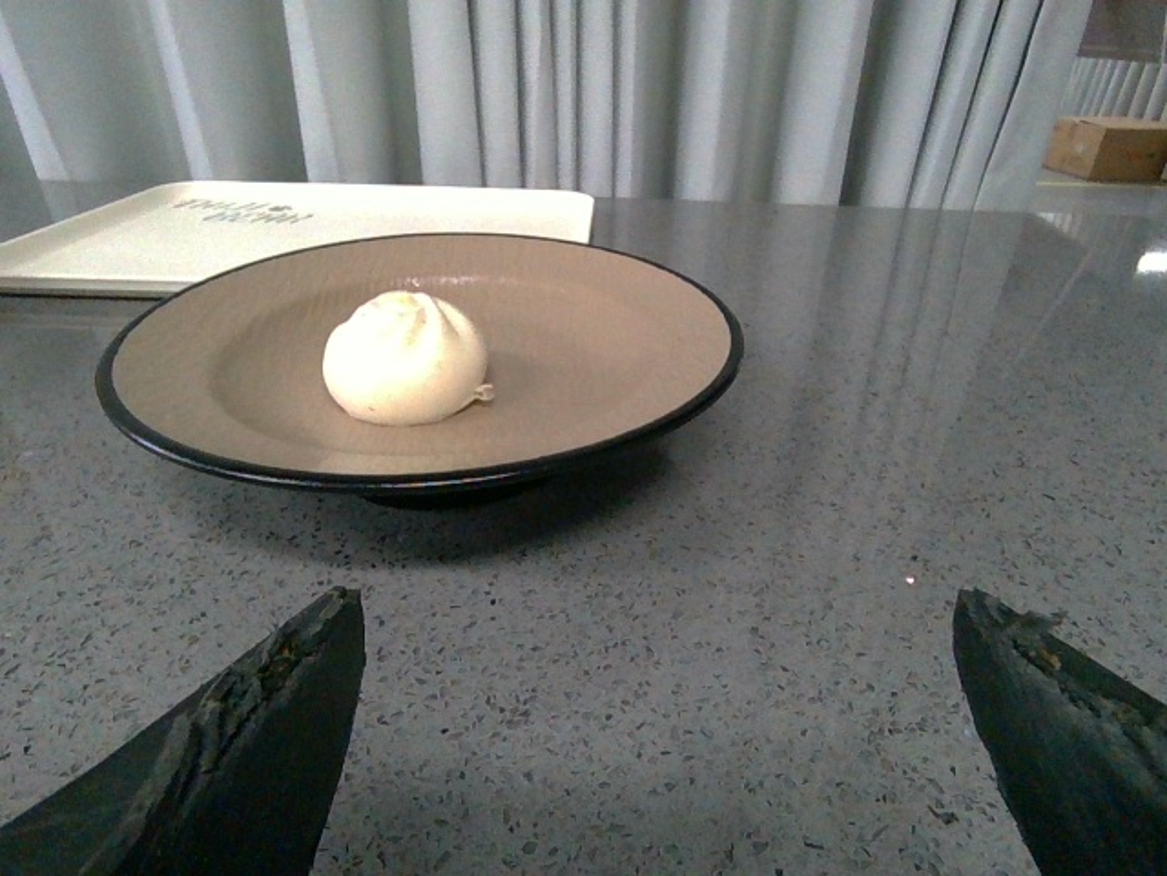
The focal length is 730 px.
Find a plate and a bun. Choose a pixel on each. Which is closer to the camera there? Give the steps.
Plate: at (602, 336), depth: about 30.8 cm
Bun: at (405, 360), depth: about 23.5 cm
Compare the depths: 23.5 < 30.8
Closer: bun
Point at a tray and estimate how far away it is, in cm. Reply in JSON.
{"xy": [112, 245], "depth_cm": 52.1}
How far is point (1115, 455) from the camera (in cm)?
28.8
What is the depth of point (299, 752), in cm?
8.1
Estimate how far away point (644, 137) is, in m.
0.670
